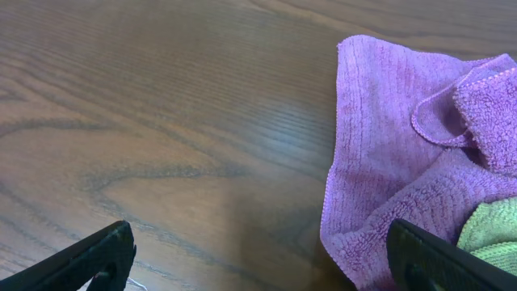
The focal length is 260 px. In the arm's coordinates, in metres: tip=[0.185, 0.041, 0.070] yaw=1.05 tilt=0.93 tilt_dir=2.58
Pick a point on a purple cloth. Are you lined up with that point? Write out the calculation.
Purple cloth: at (404, 153)
Going straight down, the gripper lands at: (249, 261)
Offset right in the image ≈ 0.119 m
Offset up in the image ≈ 0.078 m
Image right, in the arm's axes = (cos(yaw), sin(yaw)) = (cos(1.05), sin(1.05)) = (0.498, 0.867)
Image up, in the arm's axes = (-sin(yaw), cos(yaw)) = (-0.867, 0.498)
Move = offset right × image right + offset up × image up = 0.119 × (0.498, 0.867) + 0.078 × (-0.867, 0.498) = (-0.008, 0.142) m
New position = tip + move = (0.185, 0.041) + (-0.008, 0.142) = (0.177, 0.183) m
Distance to move = √((-0.008)² + 0.142²) = 0.142 m
Lined up (within 0.02 m)? 0.142 ≥ 0.02, so no
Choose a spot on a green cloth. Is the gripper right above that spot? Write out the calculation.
Green cloth: at (493, 230)
Going straight down, the gripper lands at: (249, 261)
Offset right in the image ≈ 0.144 m
Offset up in the image ≈ 0.016 m
Image right, in the arm's axes = (cos(yaw), sin(yaw)) = (cos(1.05), sin(1.05)) = (0.498, 0.867)
Image up, in the arm's axes = (-sin(yaw), cos(yaw)) = (-0.867, 0.498)
Move = offset right × image right + offset up × image up = 0.144 × (0.498, 0.867) + 0.016 × (-0.867, 0.498) = (0.058, 0.133) m
New position = tip + move = (0.185, 0.041) + (0.058, 0.133) = (0.243, 0.174) m
Distance to move = √(0.058² + 0.133²) = 0.145 m
Lined up (within 0.02 m)? 0.145 ≥ 0.02, so no
